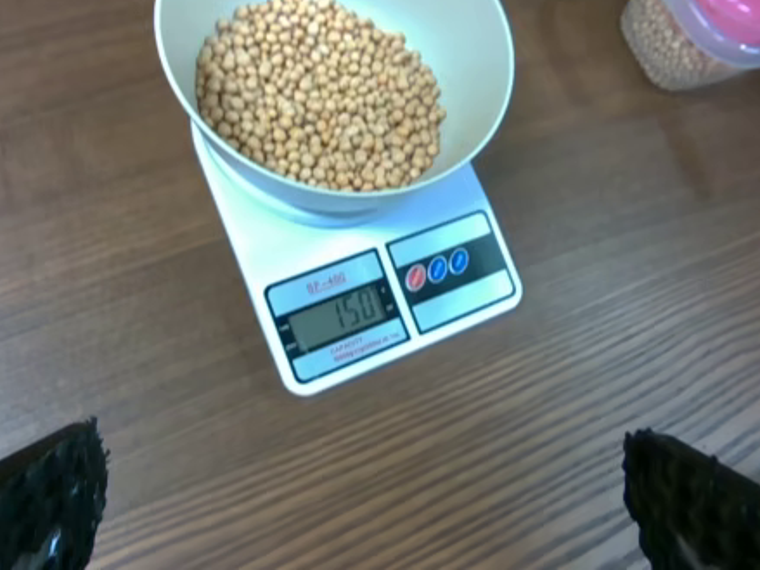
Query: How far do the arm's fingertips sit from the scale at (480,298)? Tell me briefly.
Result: Estimated at 24.4 centimetres.
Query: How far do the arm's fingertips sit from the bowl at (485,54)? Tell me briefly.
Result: Estimated at 25.1 centimetres.
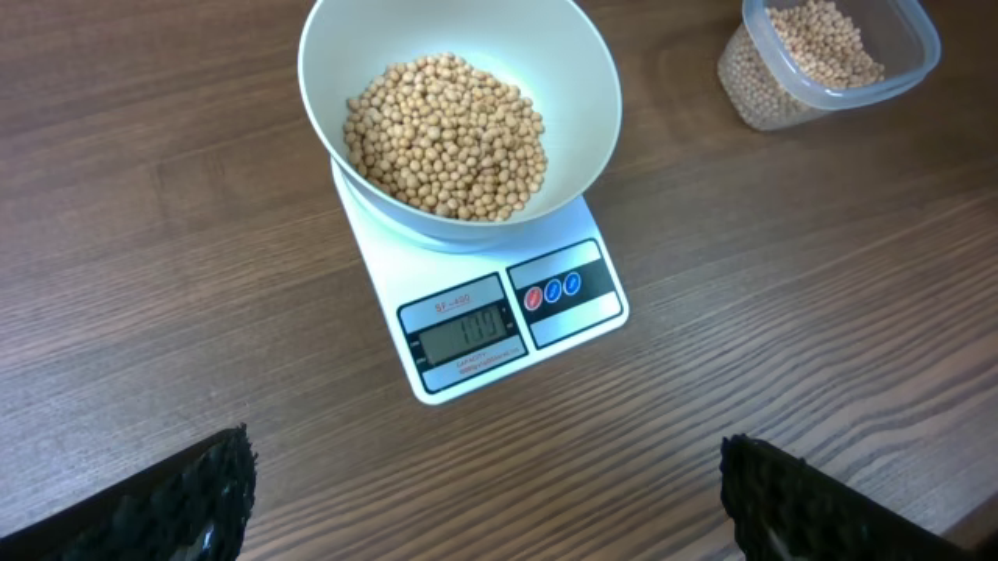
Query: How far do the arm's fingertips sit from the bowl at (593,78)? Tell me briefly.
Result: Estimated at 25.5 centimetres.
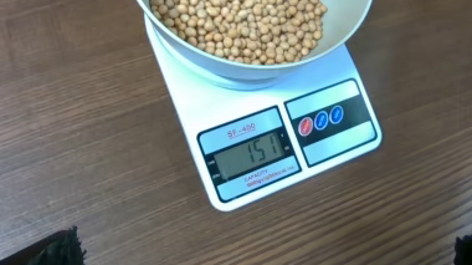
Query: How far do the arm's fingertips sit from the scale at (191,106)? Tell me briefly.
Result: Estimated at 22.2 centimetres.
